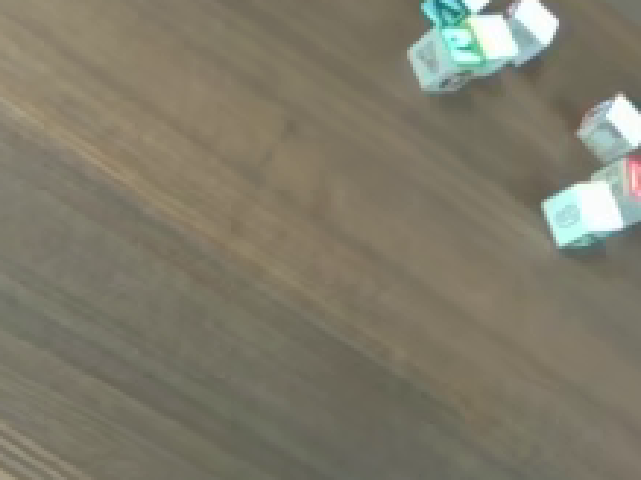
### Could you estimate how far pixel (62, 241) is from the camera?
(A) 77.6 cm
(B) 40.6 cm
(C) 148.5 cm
(B) 40.6 cm

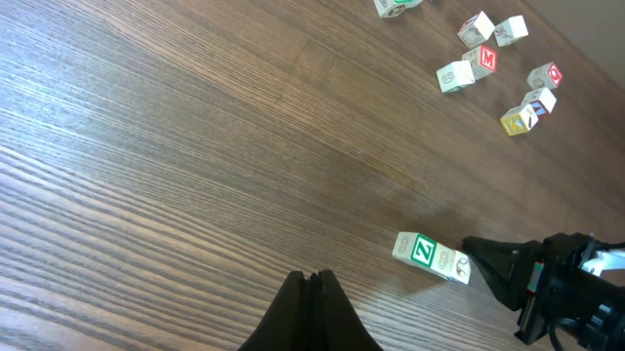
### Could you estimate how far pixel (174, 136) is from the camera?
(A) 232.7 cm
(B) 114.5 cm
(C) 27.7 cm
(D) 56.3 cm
(C) 27.7 cm

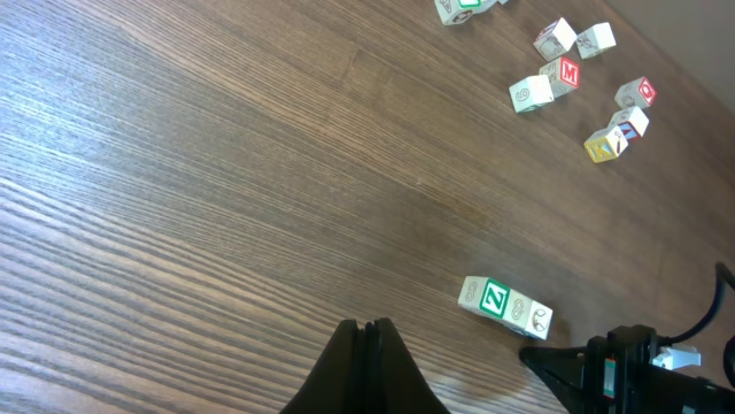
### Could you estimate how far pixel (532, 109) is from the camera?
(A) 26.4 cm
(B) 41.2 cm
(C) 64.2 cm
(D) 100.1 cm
(B) 41.2 cm

